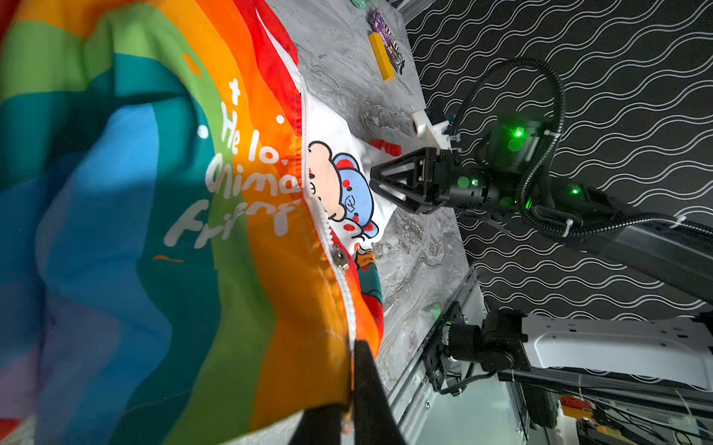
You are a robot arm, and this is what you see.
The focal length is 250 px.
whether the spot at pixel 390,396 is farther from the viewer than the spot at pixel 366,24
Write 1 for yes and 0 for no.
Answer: 0
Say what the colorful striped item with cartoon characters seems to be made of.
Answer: Fabric.
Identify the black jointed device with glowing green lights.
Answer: It is a robot arm with a gripper.
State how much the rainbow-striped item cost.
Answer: The photo doesn't show its price, so I can't tell.
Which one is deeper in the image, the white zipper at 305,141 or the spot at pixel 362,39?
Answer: spot at pixel 362,39
